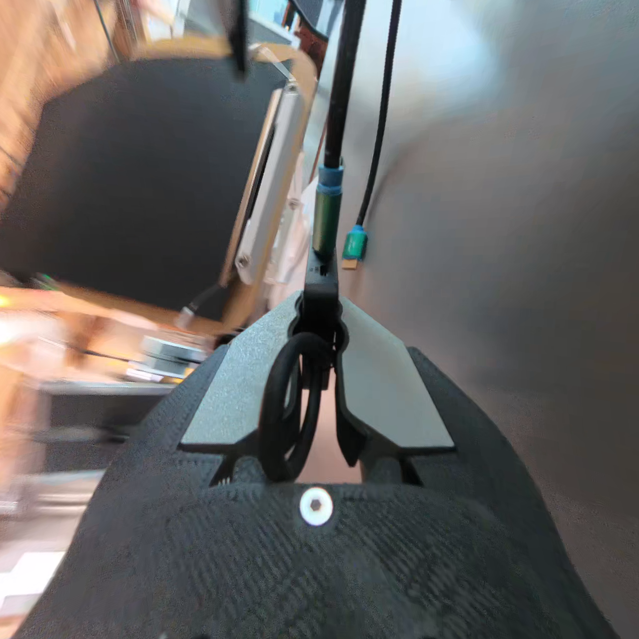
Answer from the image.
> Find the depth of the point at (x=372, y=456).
about 6.8 centimetres
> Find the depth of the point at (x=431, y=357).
about 14.8 centimetres
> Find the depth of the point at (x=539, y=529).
about 5.1 centimetres
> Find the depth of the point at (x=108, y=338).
about 473.3 centimetres
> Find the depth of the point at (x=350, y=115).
about 37.6 centimetres
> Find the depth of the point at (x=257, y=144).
about 27.7 centimetres
